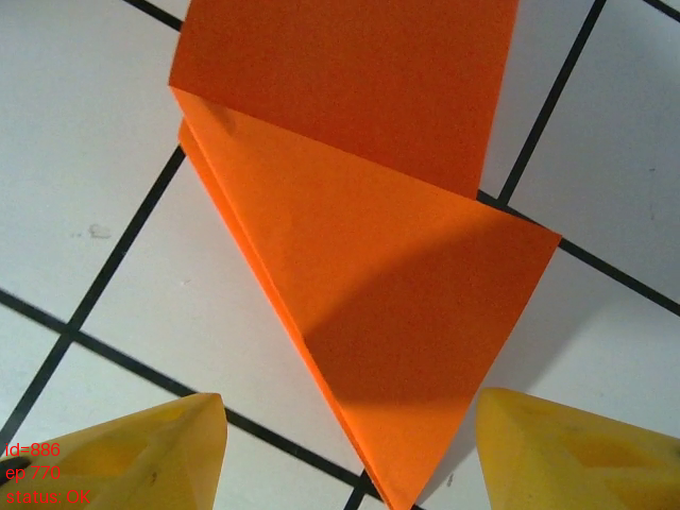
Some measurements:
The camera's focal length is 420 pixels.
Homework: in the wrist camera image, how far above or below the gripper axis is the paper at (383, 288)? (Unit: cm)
Up 1.3 centimetres.
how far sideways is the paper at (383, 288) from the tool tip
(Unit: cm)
Right 1.0 centimetres.
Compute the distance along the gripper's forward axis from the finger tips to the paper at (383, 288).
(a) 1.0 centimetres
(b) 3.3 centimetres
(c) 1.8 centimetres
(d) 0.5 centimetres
(b)
